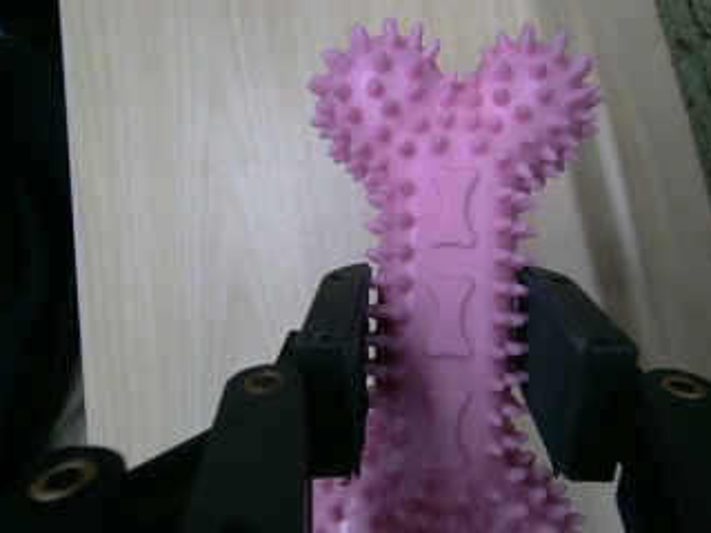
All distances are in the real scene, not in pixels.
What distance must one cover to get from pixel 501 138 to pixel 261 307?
5.19 inches

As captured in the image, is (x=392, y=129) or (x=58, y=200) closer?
(x=392, y=129)

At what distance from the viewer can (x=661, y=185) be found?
0.160m

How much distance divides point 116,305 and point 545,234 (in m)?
0.170

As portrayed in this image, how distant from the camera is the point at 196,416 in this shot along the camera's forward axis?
0.619 feet

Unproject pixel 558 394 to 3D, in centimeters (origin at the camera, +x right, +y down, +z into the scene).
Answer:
(3.1, 1.9, 7.1)

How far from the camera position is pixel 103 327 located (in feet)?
0.666

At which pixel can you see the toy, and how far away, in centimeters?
(452,276), 7.6 centimeters

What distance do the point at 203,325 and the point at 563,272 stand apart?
0.137 m

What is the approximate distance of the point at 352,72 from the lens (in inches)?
3.26

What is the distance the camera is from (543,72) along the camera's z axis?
76 millimetres

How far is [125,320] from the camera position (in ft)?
0.659

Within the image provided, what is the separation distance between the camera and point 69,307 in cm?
27.8

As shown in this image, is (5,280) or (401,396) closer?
(401,396)

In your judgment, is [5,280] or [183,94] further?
[5,280]

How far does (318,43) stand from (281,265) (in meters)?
0.092

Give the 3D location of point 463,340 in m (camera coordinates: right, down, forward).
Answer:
(0.017, 0.012, 0.074)

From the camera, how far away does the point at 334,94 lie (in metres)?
0.084
